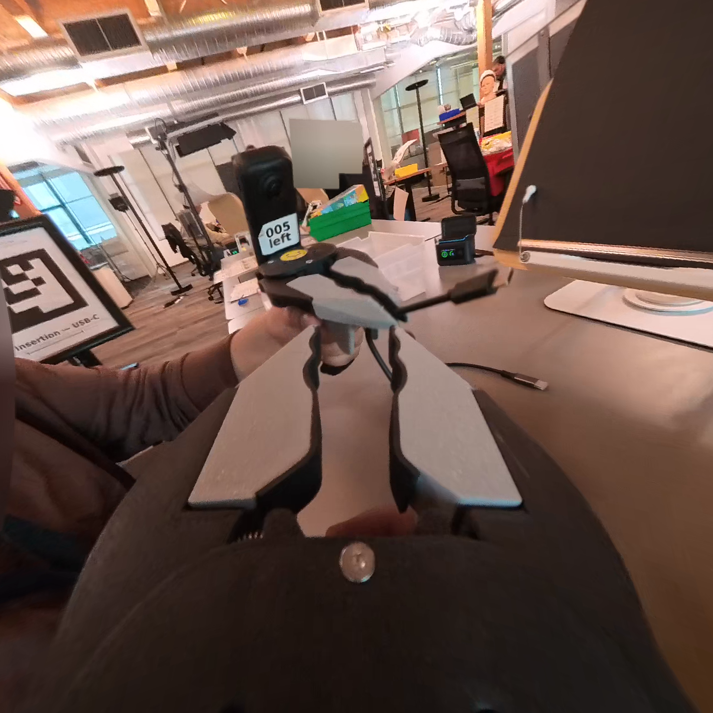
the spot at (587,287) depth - 17.2 in
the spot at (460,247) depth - 24.9 in
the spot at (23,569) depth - 9.9 in
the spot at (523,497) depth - 2.5 in
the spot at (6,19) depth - 109.4 in
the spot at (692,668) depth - 5.6 in
